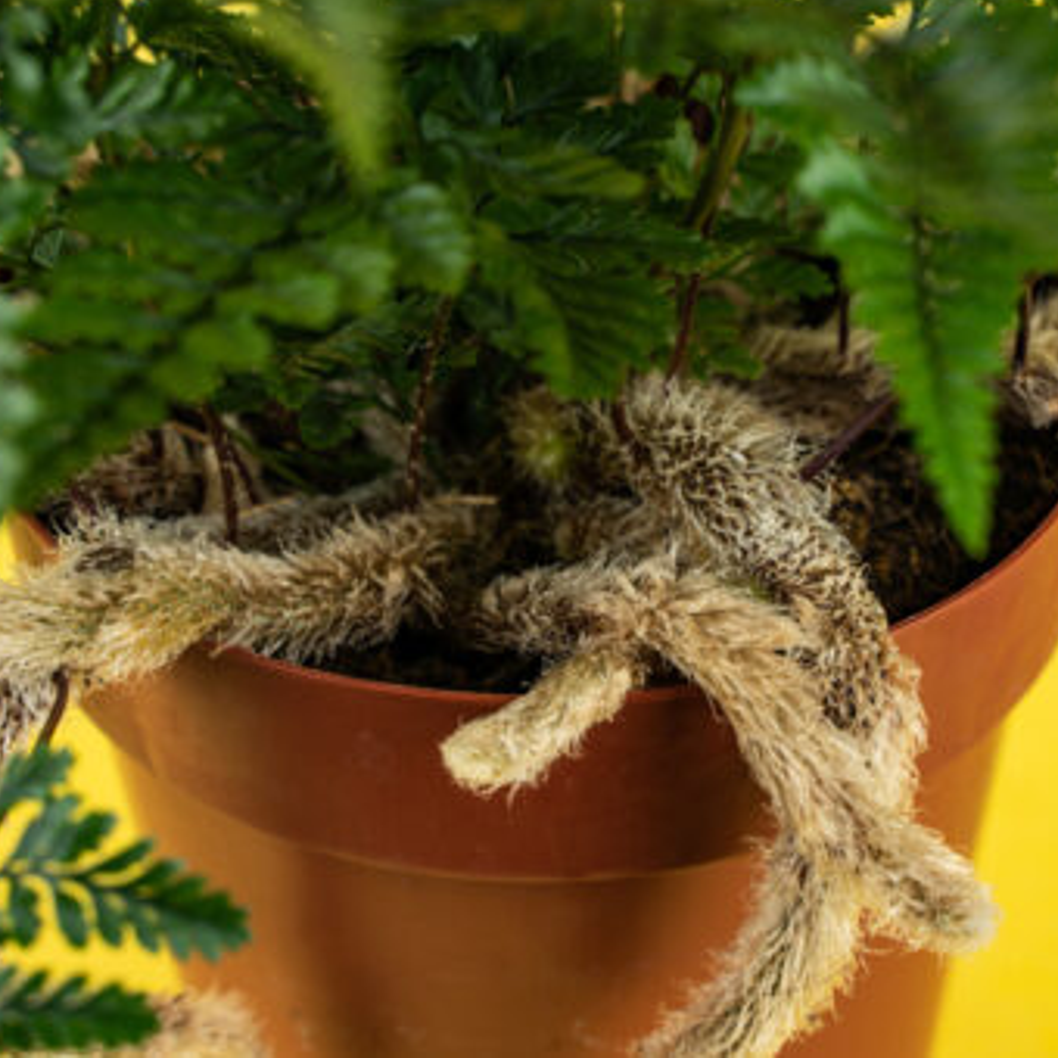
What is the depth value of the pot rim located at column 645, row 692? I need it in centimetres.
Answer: Its depth is about 35.2 centimetres.
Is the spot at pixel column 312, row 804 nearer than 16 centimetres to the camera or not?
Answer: No
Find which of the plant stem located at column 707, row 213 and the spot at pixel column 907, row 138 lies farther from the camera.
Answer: the plant stem located at column 707, row 213
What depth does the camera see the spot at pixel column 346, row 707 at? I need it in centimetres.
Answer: Around 35.2 centimetres.
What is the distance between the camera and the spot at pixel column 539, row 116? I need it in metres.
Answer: 0.331 metres, roughly.
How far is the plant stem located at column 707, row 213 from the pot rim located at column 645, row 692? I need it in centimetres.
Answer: Best guess: 6.2 centimetres.
